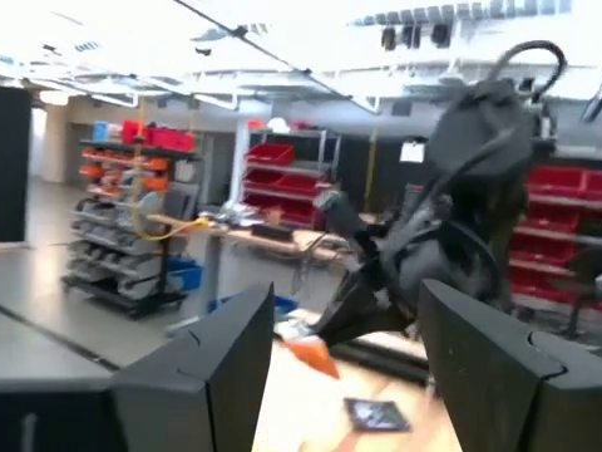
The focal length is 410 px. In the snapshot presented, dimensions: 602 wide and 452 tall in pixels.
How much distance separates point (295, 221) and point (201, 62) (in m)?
2.473

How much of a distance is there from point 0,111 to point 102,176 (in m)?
1.483

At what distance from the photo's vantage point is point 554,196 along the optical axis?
3.729 m

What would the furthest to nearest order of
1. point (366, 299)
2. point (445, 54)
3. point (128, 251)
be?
point (445, 54) > point (128, 251) > point (366, 299)

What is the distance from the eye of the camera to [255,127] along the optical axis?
18.276 ft

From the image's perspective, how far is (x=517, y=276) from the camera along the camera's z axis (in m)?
3.804

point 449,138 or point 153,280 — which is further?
point 153,280

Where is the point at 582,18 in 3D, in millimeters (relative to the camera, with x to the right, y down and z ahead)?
(2187, -1613, 3076)

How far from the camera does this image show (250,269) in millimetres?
4172

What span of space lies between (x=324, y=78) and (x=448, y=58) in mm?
1603

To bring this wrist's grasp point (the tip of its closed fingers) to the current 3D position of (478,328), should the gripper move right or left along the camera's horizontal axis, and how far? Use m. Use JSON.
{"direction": "right", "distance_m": 0.020}

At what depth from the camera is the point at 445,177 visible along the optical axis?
10.50 inches

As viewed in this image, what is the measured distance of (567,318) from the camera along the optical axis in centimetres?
351.9

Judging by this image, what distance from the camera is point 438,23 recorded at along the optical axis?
150.80 inches

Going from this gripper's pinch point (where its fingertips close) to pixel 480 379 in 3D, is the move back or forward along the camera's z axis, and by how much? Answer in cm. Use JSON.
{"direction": "back", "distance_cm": 3.5}

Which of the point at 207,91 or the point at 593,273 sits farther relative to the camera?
the point at 207,91

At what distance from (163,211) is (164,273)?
0.533 m

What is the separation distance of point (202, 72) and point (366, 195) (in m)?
2.840

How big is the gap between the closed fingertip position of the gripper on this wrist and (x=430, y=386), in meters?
0.568

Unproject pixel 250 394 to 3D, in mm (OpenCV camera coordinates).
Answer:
(-10, 34, 81)

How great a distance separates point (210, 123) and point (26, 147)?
2.278m

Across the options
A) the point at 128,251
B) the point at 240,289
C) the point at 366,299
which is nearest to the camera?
the point at 366,299

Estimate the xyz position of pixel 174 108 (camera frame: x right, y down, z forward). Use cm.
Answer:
(-171.6, -159.9, 558.4)

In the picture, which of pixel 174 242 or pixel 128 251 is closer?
pixel 128 251

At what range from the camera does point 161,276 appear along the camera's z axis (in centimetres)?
306.2

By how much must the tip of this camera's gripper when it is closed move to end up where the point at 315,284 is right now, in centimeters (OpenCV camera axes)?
(12.3, 52.1, 365.8)

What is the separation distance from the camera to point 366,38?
437.3 centimetres
